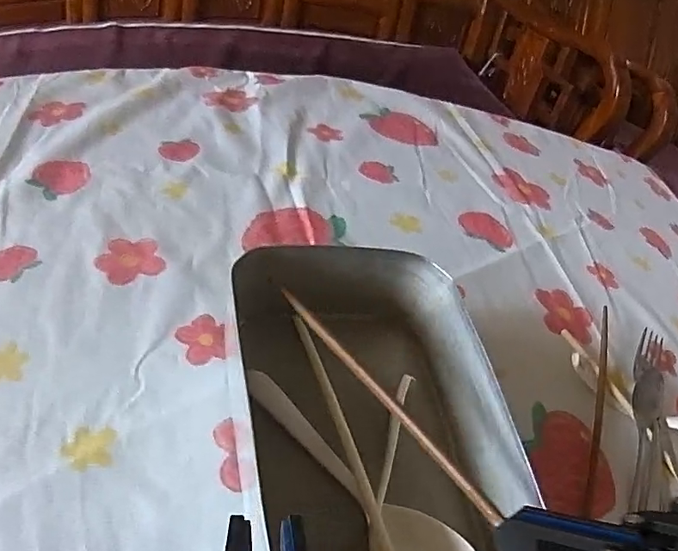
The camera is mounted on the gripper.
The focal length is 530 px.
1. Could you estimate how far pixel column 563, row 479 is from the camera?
Around 277 millimeters.
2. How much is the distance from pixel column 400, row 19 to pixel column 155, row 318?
Around 1114 millimeters.
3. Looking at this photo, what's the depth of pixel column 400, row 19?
Around 1159 millimeters.
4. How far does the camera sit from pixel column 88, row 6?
Around 981 millimeters.
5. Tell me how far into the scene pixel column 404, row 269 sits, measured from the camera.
Around 297 millimeters.
